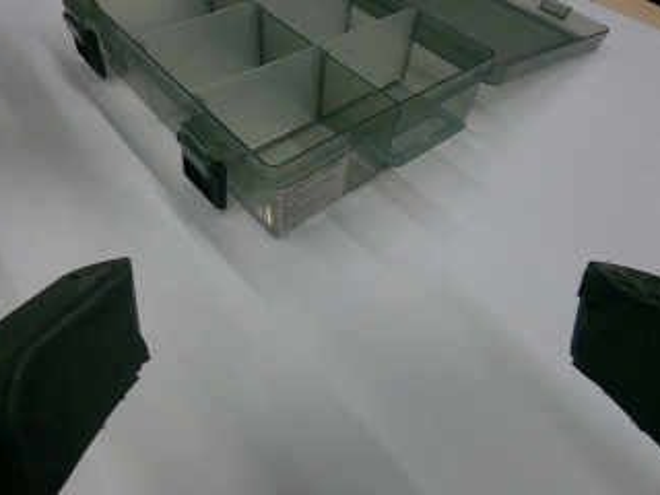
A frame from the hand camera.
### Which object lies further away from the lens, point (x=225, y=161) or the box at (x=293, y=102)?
box at (x=293, y=102)

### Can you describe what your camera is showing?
An open, see-through grey-green box with divided compartments sits on a white surface, with my two dark gripper fingers reaching in from the left and right edges.

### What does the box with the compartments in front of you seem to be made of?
It seems to be made of translucent, tinted plastic.

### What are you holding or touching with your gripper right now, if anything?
Nothing; the gripper is open and empty.

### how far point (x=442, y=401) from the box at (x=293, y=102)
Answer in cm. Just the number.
14.2

